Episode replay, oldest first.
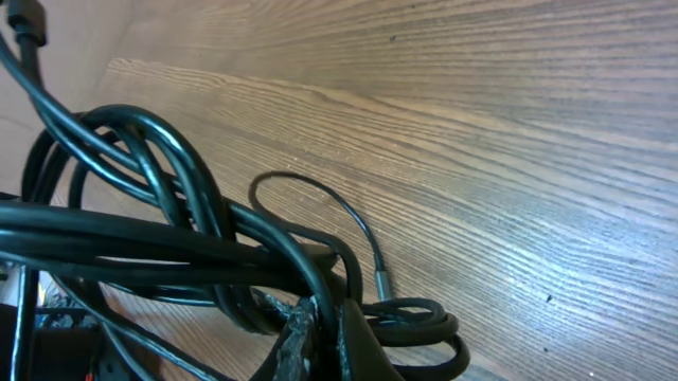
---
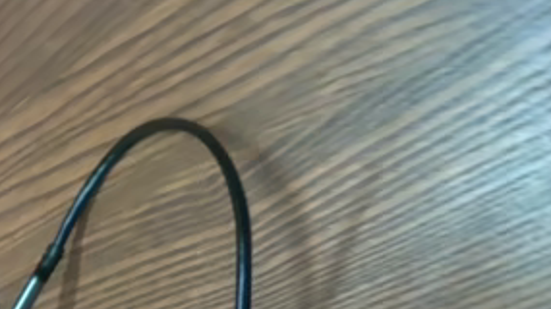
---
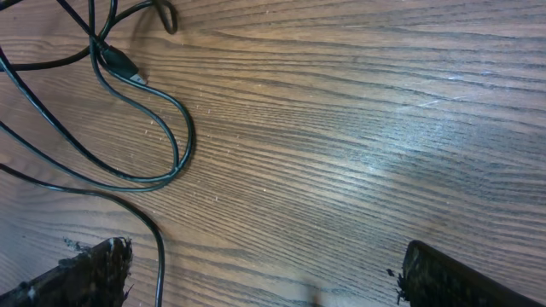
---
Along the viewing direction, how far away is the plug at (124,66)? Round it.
10 in
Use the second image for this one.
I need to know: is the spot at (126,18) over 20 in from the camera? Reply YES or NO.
NO
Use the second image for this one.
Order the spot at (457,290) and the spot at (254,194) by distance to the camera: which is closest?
The spot at (457,290)
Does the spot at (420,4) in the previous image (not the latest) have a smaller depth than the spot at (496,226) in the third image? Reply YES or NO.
NO
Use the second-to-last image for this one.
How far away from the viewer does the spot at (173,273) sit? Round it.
10 in
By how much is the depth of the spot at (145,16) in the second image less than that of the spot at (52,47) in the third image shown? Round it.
3 in
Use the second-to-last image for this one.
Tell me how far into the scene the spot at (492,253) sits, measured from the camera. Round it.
7 in
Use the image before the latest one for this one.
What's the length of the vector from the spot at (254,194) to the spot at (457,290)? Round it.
3 in
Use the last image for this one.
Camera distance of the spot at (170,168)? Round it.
9 in
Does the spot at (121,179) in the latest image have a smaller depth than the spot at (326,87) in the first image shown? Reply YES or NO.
YES
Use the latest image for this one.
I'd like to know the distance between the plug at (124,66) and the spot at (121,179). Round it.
4 in
